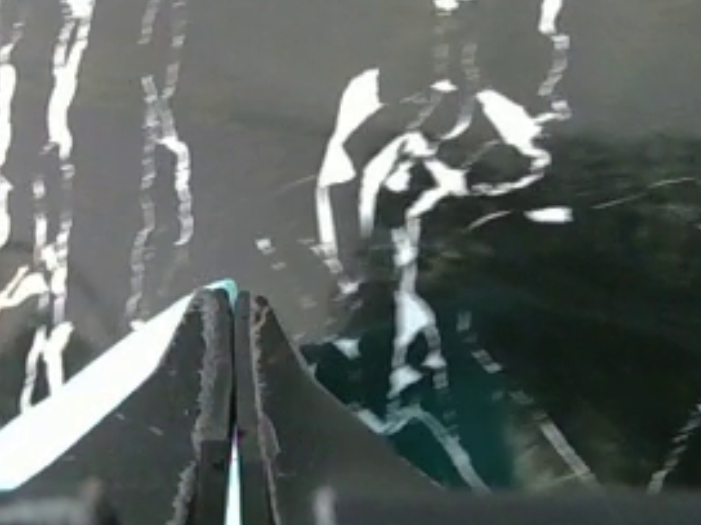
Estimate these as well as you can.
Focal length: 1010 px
1. What's the distance from my viewpoint to the point at <441, 199>? Answer in a sentence.
Looking through the camera, the point at <441, 199> is about 6.6 in away.
2. What's the distance from my viewpoint to the point at <70, 50>? Answer in a sentence.
Looking through the camera, the point at <70, 50> is about 9.9 in away.
3. What's the distance from my viewpoint to the point at <19, 1>? Answer in a sentence.
Looking through the camera, the point at <19, 1> is about 10.7 in away.
4. What's the distance from my viewpoint to the point at <666, 364>? Answer in a sentence.
Looking through the camera, the point at <666, 364> is about 5.5 in away.
